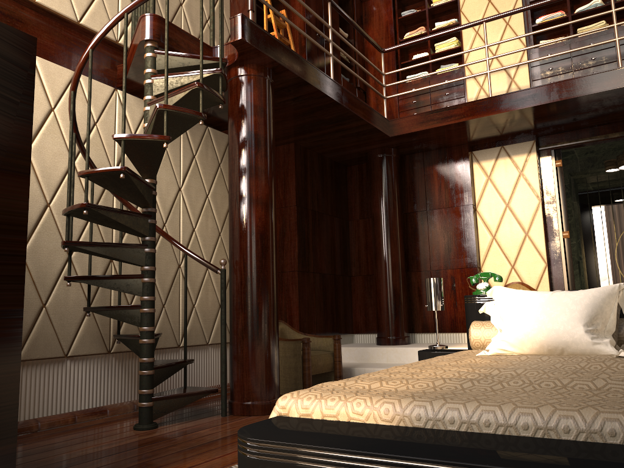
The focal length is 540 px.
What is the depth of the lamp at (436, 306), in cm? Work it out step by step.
Opposite edges: (434, 277), (438, 349)
Physical span ≈ 40.0 cm
Span in pixels = sqrt((438 - 434)^2 + (349 - 277)^2) = 72 px
Distance = focal length * physical span / span in pixels = 540 * 40.0 / 72 = 300.0 cm
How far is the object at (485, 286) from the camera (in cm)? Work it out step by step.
Opposite edges: (469, 287), (501, 276)
Physical span ≈ 19.4 cm
Span in pixels = sqrt((501 - 469)^2 + (287 - 276)^2) = 34 px
Distance = focal length * physical span / span in pixels = 540 * 19.4 / 34 = 308.1 cm
